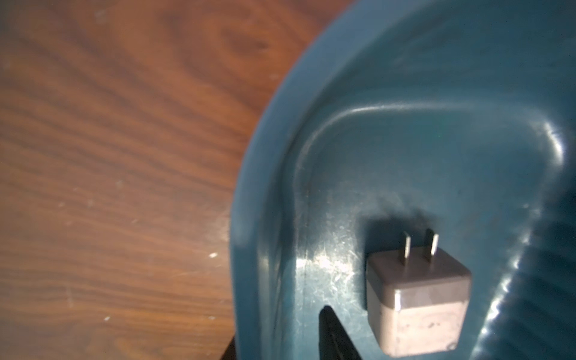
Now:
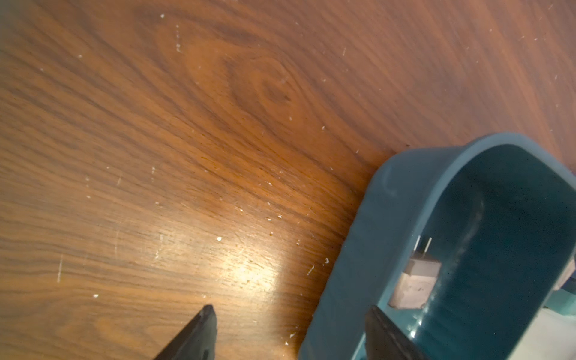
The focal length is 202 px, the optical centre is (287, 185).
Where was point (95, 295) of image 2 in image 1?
[107, 318]
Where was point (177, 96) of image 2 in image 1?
[118, 85]
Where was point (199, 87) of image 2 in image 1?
[140, 66]
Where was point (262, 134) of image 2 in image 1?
[238, 111]
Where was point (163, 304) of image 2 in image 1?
[173, 327]
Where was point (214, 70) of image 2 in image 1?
[151, 34]
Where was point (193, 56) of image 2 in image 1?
[121, 24]
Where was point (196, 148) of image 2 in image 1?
[159, 148]
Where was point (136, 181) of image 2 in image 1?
[107, 199]
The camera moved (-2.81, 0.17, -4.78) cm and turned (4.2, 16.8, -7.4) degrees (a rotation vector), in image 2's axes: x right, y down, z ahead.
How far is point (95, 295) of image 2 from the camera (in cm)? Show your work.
Same point in image 1: (107, 318)
Lens distortion: small, but non-square pixels can throw off triangulation
Depth ≈ 12.7 cm
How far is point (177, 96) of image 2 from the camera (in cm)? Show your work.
Same point in image 1: (118, 85)
Lens distortion: small, but non-square pixels can throw off triangulation
Depth ≈ 11.4 cm
